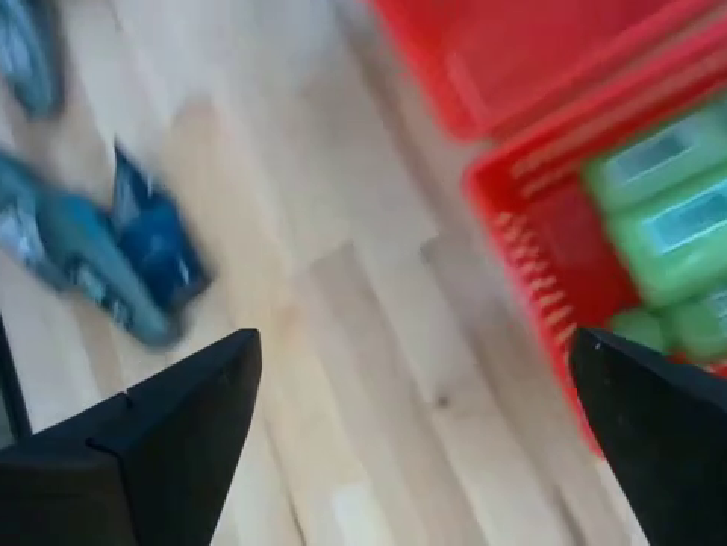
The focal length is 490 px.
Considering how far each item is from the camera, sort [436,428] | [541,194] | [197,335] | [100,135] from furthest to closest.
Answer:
[100,135]
[197,335]
[436,428]
[541,194]

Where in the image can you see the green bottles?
[724, 199]

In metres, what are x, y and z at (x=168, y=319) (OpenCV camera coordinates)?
(-0.112, 0.027, 0.288)

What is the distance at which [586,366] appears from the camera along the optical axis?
9.9 centimetres

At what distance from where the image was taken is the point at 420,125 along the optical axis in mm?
245

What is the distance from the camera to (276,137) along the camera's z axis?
280mm

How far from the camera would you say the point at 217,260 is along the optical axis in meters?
0.292

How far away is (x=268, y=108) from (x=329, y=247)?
0.298ft

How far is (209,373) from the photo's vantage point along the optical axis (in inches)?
3.24

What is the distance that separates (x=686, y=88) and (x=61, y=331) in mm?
382

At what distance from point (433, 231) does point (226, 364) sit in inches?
6.61

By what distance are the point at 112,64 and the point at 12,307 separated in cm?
18.9

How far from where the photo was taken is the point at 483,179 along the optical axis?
0.181 meters

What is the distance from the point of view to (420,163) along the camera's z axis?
24.4 centimetres

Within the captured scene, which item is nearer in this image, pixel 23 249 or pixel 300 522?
pixel 300 522

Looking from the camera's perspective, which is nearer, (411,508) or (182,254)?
(411,508)

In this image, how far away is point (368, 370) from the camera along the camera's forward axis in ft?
0.822

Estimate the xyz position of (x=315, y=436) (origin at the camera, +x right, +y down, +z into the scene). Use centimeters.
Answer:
(-2.5, 8.6, 26.1)
